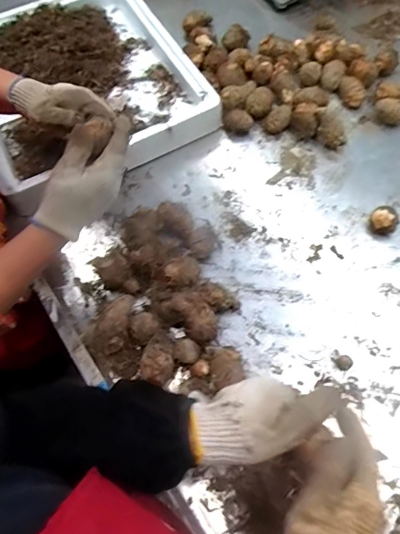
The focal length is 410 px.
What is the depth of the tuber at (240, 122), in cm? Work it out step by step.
Edge pixels: (222, 122), (254, 122)
True size ~ 5.6 cm
Size in the image = 254 - 222 = 32 px
Distance from the camera = focal length * true size / size in the image = 410 * 5.6 / 32 = 71.8 cm
